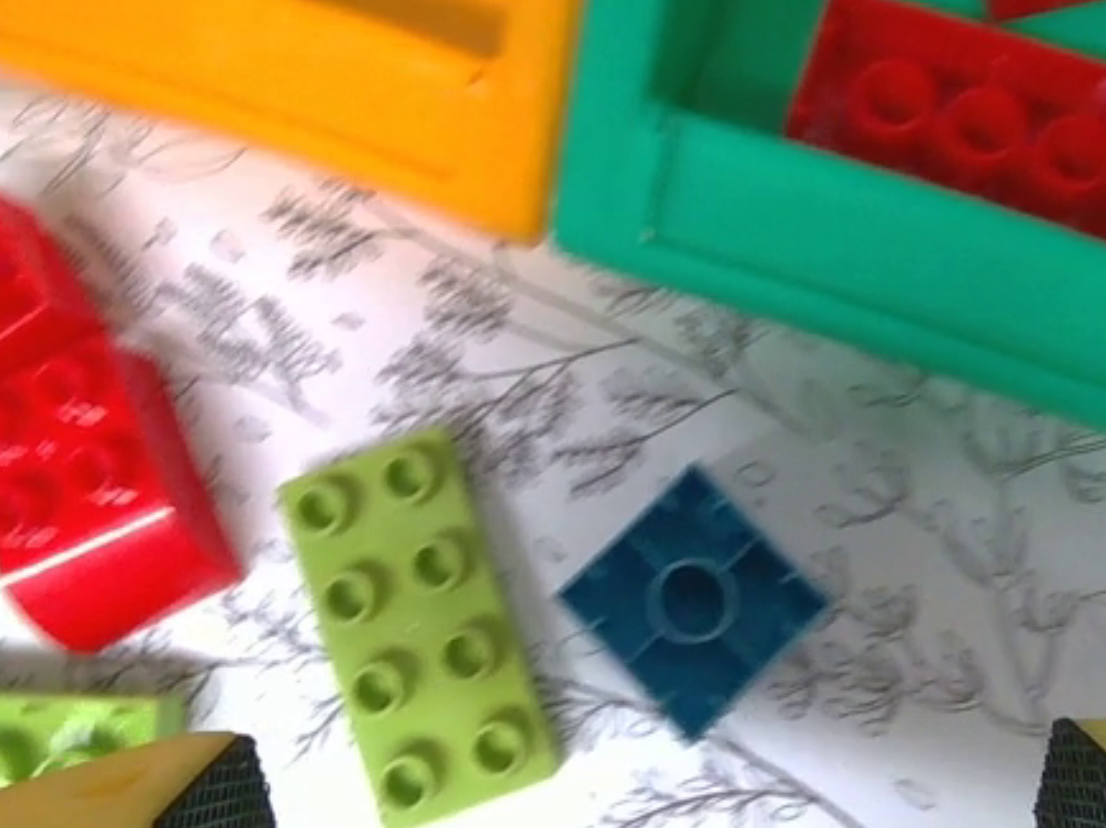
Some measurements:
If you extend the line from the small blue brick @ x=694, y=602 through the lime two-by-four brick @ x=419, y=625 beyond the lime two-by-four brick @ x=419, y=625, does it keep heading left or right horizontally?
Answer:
Left.
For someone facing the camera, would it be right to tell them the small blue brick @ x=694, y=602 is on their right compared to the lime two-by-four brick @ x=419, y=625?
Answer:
No.
